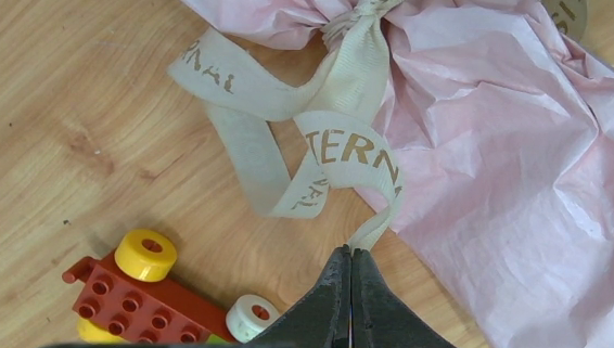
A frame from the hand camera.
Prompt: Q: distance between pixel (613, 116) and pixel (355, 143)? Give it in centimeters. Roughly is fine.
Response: 9 cm

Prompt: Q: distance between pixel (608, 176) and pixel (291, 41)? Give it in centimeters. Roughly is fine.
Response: 12 cm

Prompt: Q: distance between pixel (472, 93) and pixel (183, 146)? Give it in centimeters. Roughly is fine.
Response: 14 cm

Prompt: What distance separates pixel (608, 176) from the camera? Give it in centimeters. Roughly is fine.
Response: 15 cm

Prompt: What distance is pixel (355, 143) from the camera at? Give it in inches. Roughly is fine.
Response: 5 in

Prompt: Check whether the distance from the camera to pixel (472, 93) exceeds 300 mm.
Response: No

